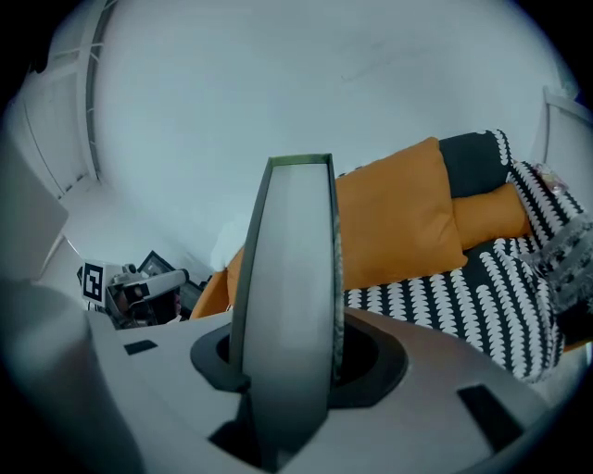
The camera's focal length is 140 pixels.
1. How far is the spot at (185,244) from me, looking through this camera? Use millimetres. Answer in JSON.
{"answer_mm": 1476}
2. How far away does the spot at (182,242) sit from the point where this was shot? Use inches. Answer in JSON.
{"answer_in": 56.8}
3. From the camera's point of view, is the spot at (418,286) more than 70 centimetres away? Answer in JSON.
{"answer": false}
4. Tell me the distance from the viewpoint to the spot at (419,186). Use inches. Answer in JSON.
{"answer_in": 10.8}
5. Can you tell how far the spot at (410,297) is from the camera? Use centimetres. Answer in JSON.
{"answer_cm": 32.0}
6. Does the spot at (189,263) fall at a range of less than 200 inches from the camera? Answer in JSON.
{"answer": true}
